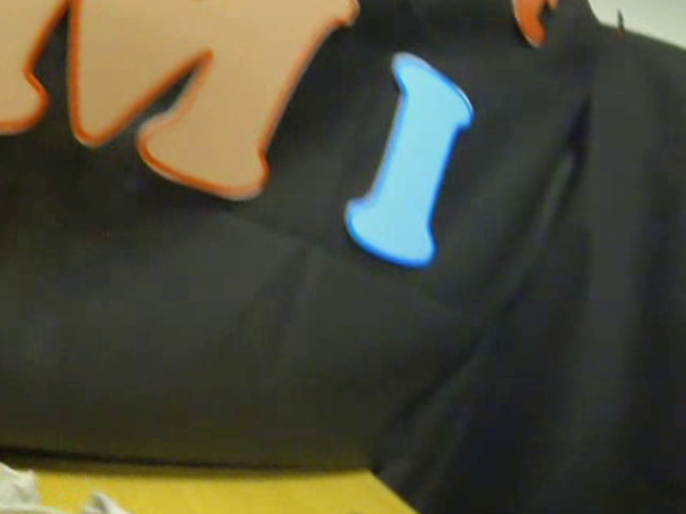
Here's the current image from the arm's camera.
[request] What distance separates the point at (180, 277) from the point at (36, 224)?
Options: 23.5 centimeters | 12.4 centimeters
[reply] 12.4 centimeters
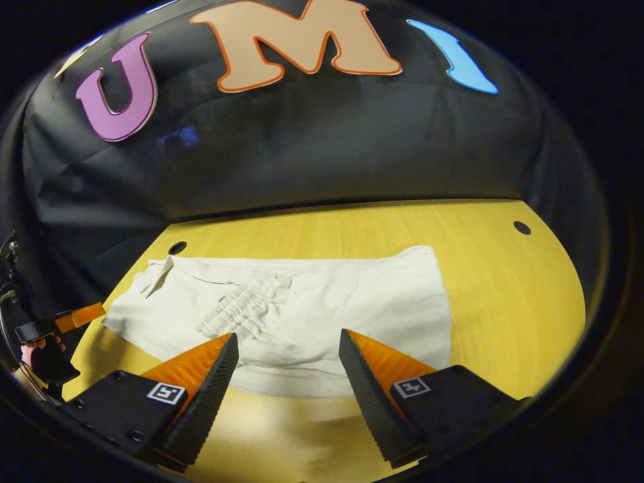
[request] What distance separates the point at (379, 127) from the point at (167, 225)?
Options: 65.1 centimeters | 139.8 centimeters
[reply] 65.1 centimeters
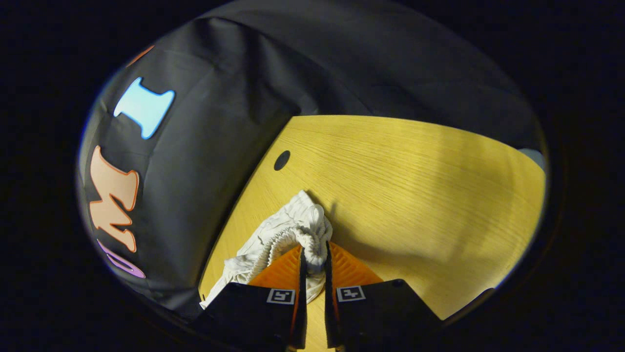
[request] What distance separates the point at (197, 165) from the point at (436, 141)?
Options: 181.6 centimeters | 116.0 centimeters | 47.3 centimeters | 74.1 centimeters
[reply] 47.3 centimeters
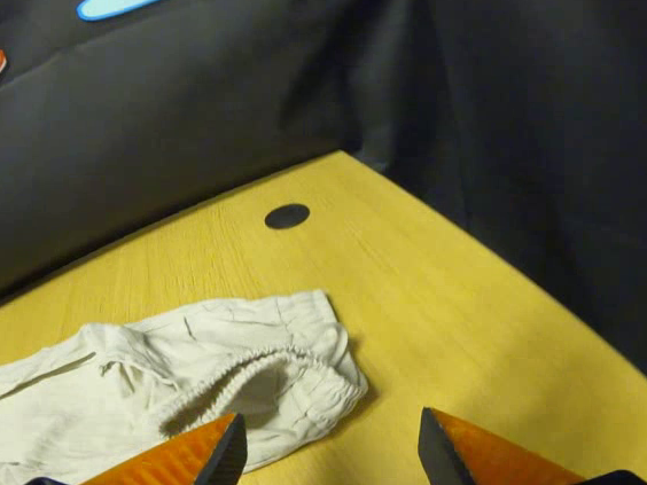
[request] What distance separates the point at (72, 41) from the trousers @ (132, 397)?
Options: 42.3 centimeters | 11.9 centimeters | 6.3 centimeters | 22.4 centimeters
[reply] 42.3 centimeters
